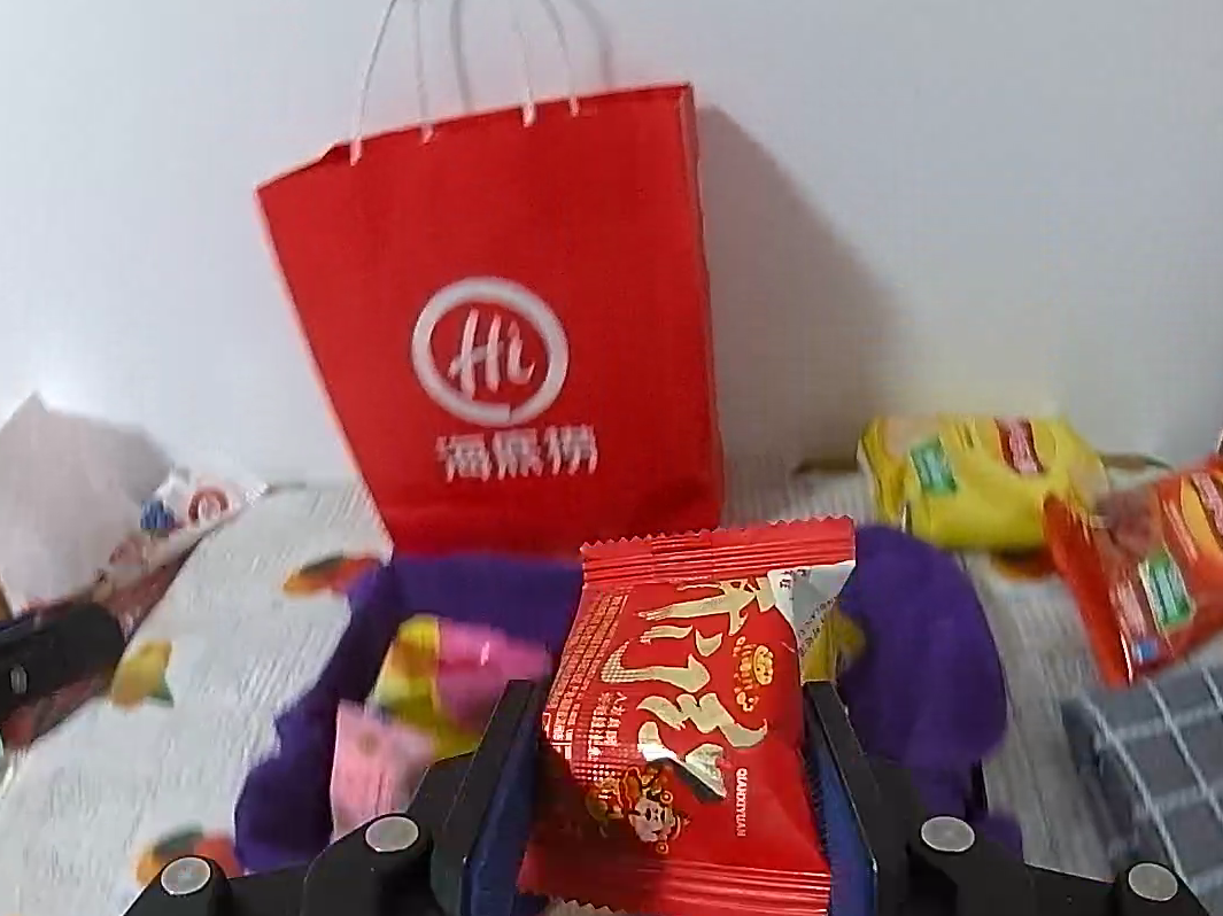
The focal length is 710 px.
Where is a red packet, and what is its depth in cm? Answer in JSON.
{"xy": [671, 808], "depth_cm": 9.7}
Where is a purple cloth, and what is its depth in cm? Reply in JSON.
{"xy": [927, 689], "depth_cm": 31.7}
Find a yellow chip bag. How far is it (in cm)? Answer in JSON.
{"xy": [965, 481], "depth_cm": 40.5}
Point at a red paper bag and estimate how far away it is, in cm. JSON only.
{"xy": [498, 279], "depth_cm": 32.4}
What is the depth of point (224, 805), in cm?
31.0
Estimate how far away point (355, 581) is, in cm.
45.5
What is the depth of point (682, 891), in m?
0.095
